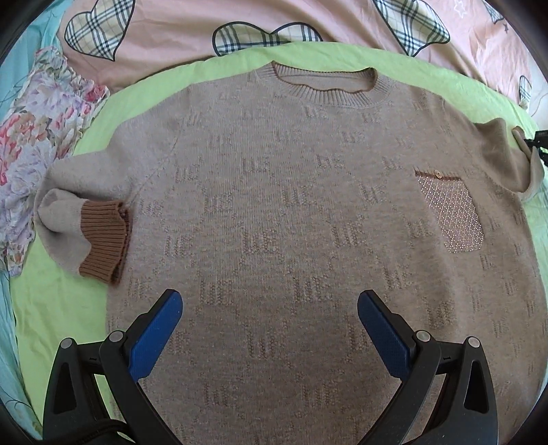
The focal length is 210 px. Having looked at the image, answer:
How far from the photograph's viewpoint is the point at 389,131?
0.647 feet

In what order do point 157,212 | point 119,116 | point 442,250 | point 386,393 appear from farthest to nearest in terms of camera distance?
point 119,116
point 157,212
point 442,250
point 386,393

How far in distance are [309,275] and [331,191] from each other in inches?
2.83

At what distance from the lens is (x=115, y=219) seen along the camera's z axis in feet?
0.497

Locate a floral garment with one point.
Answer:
[37, 137]

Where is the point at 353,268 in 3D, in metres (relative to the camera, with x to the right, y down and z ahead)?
(0.059, 0.028, 0.141)

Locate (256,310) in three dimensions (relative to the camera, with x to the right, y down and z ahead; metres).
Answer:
(-0.010, 0.054, 0.134)

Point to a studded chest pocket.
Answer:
(452, 215)

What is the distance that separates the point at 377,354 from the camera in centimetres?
11.0

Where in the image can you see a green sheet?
[51,300]

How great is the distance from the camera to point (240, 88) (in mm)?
226

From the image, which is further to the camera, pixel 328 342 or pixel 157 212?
pixel 157 212

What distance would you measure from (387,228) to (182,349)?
179 millimetres

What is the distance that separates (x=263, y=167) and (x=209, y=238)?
78mm

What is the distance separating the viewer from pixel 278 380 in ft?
0.362

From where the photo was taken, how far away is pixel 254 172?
18.1cm

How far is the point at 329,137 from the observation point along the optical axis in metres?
0.193

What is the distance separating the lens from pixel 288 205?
0.165 m

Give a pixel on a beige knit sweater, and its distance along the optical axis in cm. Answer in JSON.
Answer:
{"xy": [274, 191], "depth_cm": 17.2}

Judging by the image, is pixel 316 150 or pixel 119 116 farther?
pixel 119 116

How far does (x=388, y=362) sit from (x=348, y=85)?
0.307 m
